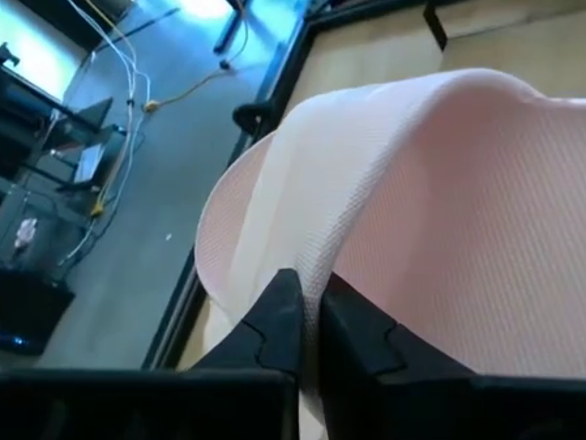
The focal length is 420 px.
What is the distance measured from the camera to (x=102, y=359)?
223.0 cm

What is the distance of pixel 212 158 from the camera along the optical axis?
2395mm

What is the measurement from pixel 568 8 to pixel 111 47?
459.1 centimetres

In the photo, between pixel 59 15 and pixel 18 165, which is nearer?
pixel 18 165

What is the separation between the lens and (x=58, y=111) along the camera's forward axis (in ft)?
10.983

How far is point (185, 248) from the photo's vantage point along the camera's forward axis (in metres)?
2.173

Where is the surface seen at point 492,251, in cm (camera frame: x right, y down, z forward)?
(6.4, 1.0, 14.0)

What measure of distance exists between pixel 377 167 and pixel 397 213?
56 mm

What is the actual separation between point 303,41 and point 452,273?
22.61 inches

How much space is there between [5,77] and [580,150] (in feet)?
11.886

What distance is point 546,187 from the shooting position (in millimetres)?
133

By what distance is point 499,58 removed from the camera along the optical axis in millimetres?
426

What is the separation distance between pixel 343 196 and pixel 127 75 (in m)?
4.301

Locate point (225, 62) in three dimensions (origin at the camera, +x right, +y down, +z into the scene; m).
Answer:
(-0.461, -1.064, 2.812)

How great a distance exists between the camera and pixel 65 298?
272.7 centimetres

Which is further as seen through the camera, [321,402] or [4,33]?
[4,33]

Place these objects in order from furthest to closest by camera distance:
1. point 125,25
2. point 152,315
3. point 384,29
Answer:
point 125,25, point 152,315, point 384,29

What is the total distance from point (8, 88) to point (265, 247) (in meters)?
3.659

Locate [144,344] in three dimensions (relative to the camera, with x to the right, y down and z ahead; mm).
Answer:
(-742, 617, 2055)

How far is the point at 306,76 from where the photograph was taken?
0.618m

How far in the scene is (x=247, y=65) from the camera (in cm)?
260.2

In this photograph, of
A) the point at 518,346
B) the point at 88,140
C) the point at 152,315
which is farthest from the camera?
the point at 88,140

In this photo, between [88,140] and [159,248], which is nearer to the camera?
[159,248]
